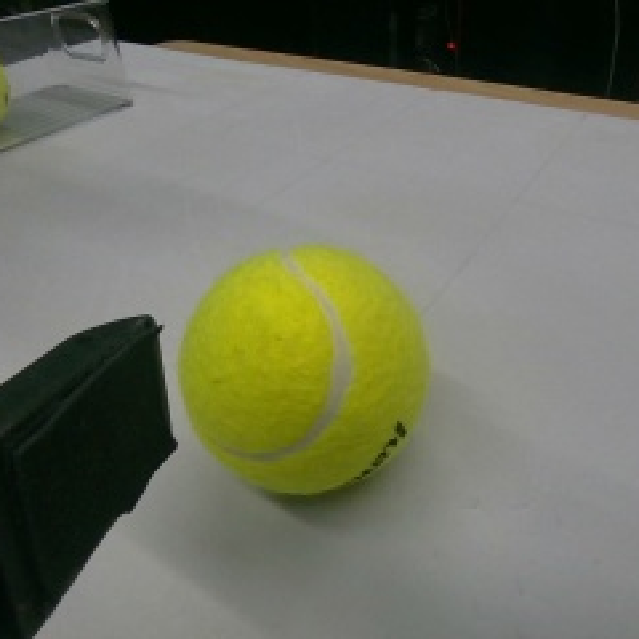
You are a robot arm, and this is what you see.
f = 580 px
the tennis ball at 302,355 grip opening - 60 mm.
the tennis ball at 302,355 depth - 129 mm.
